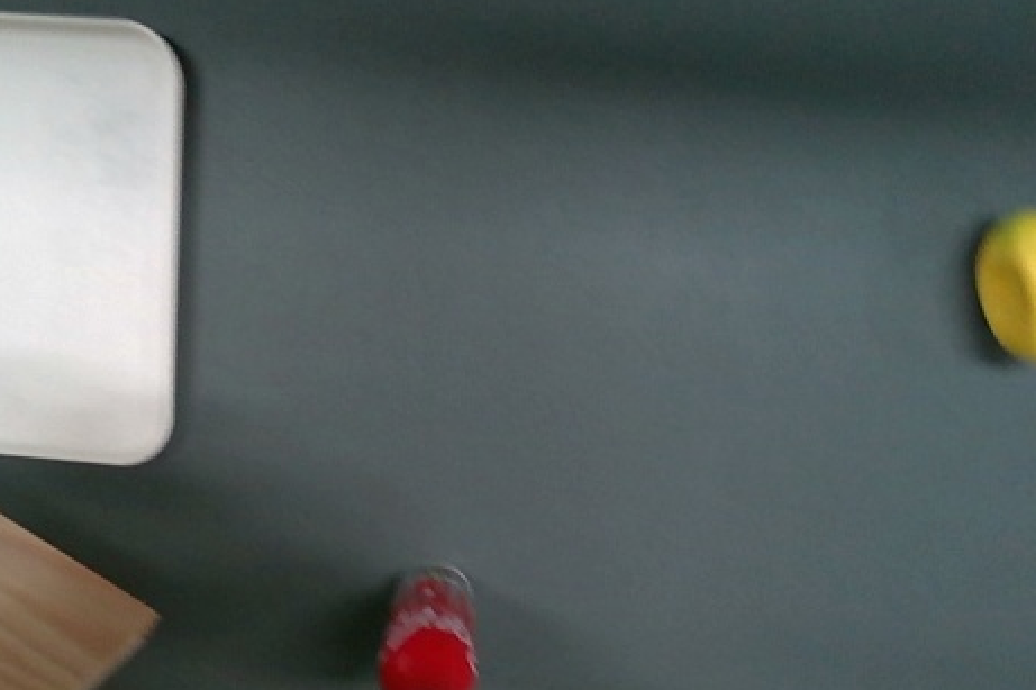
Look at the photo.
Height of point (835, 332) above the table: 0.0 centimetres
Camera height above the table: 54.9 centimetres
